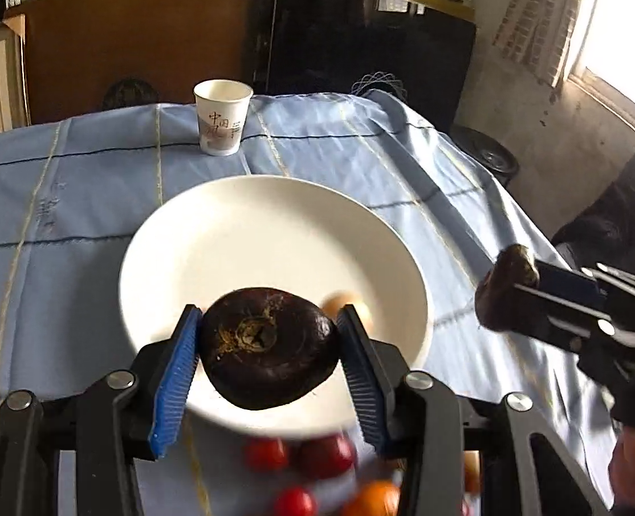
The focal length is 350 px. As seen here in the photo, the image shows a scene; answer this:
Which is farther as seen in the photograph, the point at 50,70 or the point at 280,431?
the point at 50,70

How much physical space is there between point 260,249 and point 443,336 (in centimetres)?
19.6

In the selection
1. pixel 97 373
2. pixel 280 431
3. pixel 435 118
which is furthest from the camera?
pixel 435 118

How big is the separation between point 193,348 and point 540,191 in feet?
5.428

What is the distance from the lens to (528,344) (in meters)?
0.321

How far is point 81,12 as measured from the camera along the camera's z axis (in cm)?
71.6

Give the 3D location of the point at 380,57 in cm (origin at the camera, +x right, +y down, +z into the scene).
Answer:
(27.0, -77.0, 120.0)

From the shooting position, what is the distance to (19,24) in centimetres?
59.4

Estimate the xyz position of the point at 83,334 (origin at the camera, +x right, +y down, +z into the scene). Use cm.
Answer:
(-18.3, 6.6, 23.0)

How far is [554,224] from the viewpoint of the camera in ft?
4.249

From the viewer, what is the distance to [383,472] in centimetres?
22.3

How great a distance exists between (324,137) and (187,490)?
0.487 meters

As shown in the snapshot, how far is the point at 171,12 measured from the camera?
86.6 centimetres

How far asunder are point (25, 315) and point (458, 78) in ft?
5.697

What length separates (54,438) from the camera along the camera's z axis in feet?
0.186

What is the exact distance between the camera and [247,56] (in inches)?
43.02

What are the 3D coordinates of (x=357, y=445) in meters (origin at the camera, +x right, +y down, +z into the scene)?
(0.034, 0.139, 0.234)

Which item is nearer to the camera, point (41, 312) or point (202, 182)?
point (41, 312)

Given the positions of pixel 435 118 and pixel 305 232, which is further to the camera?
pixel 435 118

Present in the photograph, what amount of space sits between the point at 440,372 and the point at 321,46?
45.84 inches

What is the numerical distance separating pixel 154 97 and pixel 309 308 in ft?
4.029

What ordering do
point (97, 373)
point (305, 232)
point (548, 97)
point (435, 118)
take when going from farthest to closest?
point (435, 118), point (548, 97), point (305, 232), point (97, 373)

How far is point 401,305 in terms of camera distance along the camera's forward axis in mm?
307
